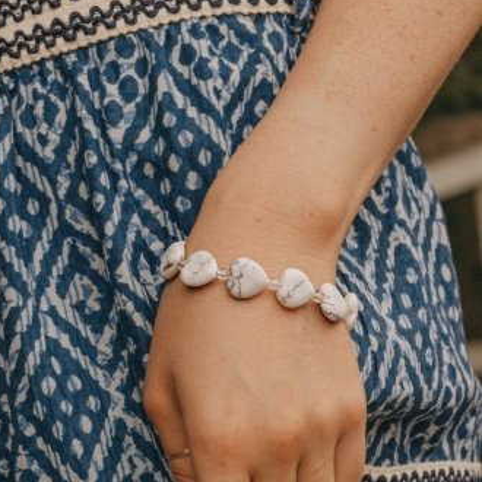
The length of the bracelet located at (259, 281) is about 7 centimetres.
